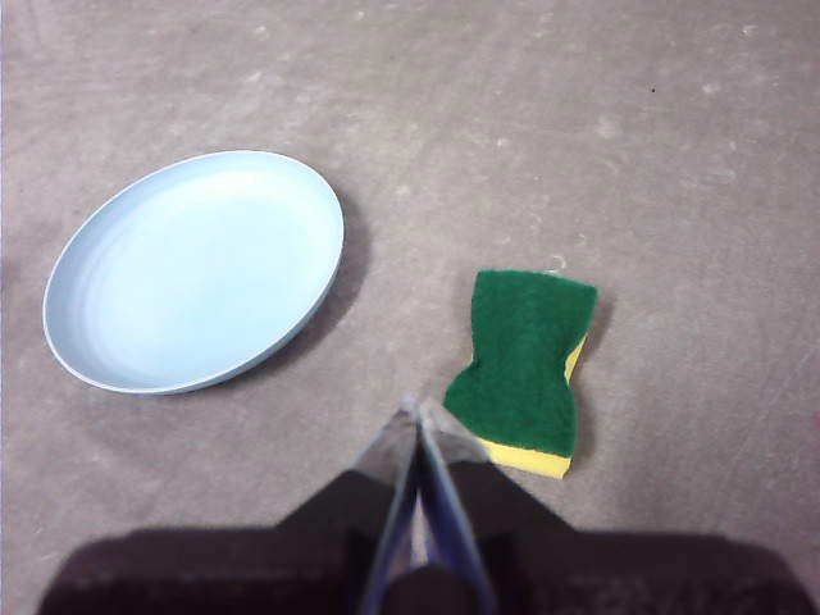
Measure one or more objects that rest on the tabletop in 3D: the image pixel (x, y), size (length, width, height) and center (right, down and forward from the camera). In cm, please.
light blue plate: [200, 269], [19.4, 18.4, 2.6], [-14.0, -2.8, 39.4] cm

